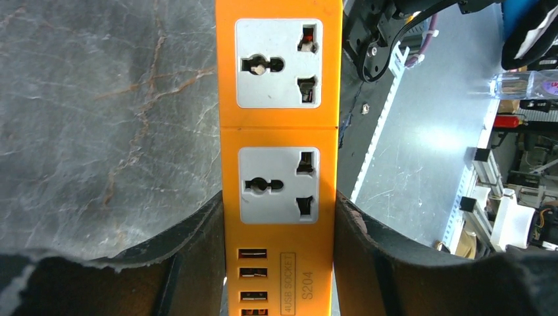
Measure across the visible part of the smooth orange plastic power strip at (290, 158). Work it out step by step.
Actual size: about 4.7 cm
Endpoints: (222, 158), (336, 158)
Apparent size = 336 - 222 = 114 px
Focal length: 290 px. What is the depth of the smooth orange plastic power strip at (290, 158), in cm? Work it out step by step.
Depth = focal length * actual size / apparent size = 290 * 4.7 / 114 = 12.0 cm
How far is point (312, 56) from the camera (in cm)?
10.9
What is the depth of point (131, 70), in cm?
14.8
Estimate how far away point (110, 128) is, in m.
0.14
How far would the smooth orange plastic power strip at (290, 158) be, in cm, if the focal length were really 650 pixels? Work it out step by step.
Depth = focal length * actual size / apparent size = 650 * 4.7 / 114 = 26.8 cm
